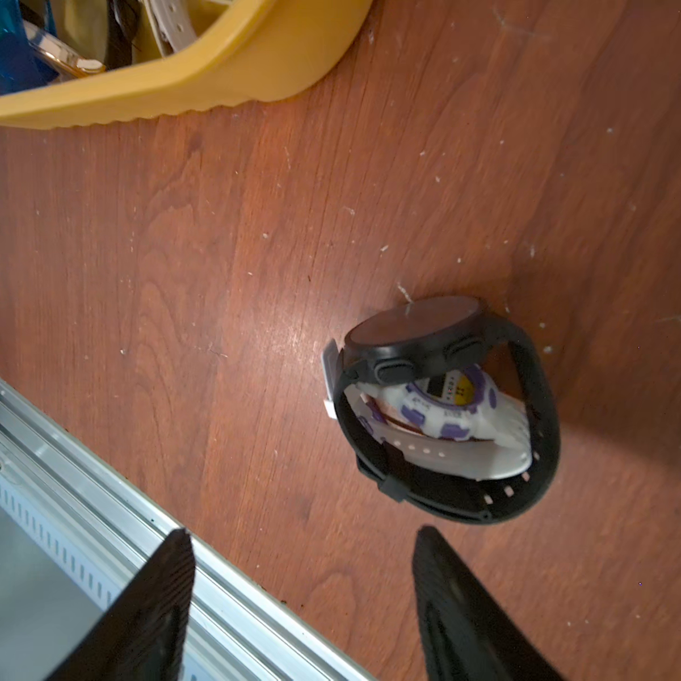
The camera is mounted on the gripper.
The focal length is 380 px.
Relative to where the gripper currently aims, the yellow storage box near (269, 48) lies 1 cm left and 11 cm up.
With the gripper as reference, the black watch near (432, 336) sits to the right.
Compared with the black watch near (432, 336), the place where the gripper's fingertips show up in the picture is lower.
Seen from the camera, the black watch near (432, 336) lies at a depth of 10 cm.
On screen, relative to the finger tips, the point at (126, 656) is lower.
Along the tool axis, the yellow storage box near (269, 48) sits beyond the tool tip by 6 cm.
